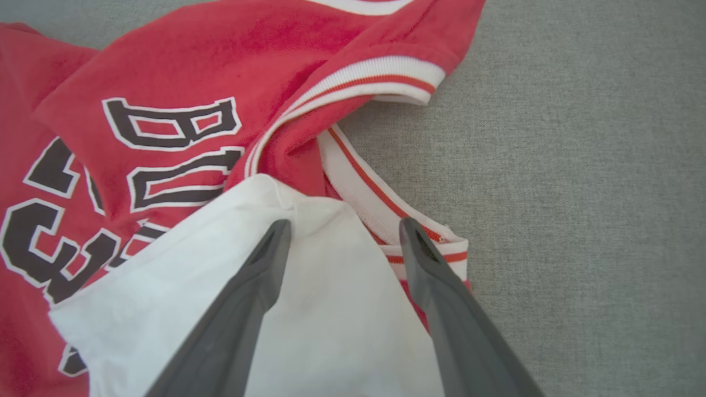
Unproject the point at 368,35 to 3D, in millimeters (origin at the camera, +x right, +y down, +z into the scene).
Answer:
(7, -76, 133)

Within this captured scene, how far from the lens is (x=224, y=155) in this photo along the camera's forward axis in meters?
0.13

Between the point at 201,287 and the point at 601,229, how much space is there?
185 millimetres

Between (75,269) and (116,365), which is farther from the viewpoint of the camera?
(75,269)

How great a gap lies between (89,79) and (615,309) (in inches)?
10.75

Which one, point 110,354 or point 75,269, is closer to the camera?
point 110,354

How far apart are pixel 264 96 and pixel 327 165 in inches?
1.75

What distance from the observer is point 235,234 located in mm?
111

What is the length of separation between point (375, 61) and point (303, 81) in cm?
3.7

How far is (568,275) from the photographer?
0.12 meters

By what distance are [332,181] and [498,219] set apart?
0.279 feet

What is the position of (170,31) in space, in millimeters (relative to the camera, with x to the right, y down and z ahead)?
(-90, -83, 138)

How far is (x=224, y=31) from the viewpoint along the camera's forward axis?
14.1 centimetres

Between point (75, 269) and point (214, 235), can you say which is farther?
point (75, 269)

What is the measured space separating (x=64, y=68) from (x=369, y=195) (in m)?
0.21

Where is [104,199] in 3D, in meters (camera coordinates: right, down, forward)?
(-0.117, 0.000, 0.126)

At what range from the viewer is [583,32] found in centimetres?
15.8

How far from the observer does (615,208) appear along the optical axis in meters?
0.13

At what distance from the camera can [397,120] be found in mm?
152

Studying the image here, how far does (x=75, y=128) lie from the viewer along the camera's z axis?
0.416 ft

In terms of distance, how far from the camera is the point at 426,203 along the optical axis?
13.8 centimetres
